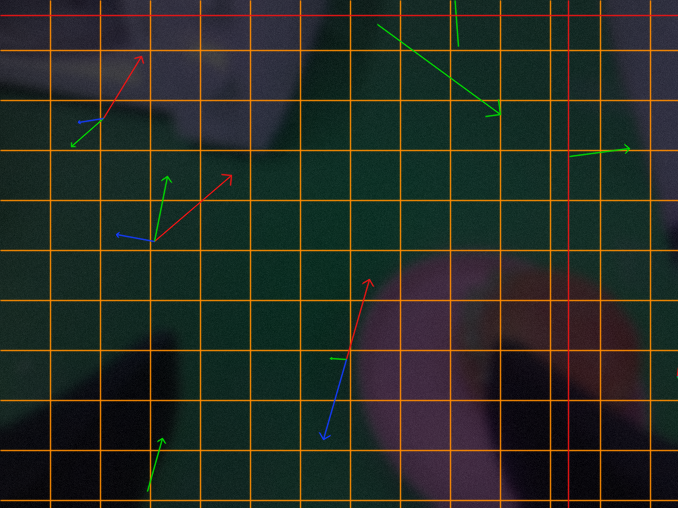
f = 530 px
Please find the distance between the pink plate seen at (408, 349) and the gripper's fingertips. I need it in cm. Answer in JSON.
{"answer_cm": 29.9}
